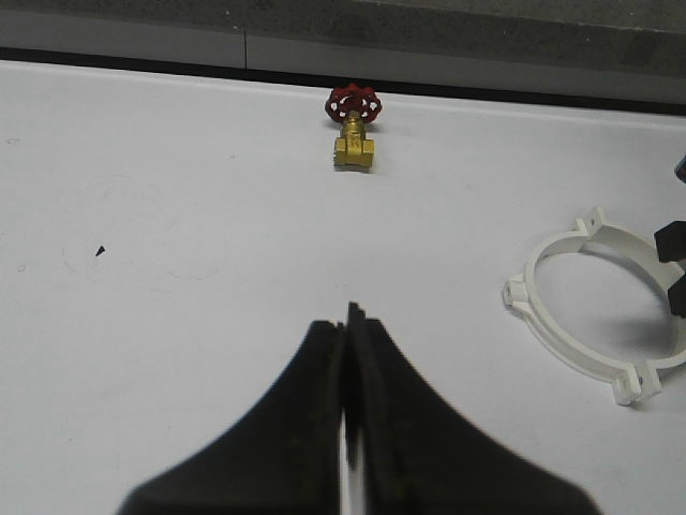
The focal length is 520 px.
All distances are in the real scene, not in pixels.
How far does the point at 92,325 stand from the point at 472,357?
0.252 metres

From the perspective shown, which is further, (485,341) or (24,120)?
(24,120)

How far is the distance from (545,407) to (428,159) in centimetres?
24.0

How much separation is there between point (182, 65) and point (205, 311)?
0.292 m

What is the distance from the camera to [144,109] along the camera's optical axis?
0.491m

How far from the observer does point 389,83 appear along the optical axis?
0.555 meters

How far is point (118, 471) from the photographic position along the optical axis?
0.951 ft

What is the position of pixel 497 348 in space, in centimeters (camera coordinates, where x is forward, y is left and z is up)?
(36.6, -10.7, -7.9)

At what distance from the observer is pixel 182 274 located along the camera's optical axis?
37.7 centimetres

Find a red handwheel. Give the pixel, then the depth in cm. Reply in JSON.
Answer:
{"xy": [354, 103], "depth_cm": 48.1}

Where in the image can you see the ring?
(516, 293)

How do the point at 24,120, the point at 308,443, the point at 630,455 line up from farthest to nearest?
1. the point at 24,120
2. the point at 630,455
3. the point at 308,443

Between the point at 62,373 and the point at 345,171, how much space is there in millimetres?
266

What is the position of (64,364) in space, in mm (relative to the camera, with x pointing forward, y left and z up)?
(325, 171, -80)

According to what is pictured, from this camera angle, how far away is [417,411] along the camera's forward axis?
7.9 cm

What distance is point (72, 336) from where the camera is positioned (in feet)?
1.108

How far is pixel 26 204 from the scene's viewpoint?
1.320ft

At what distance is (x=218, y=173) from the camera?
448 millimetres

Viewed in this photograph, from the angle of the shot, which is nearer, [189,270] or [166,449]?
[166,449]
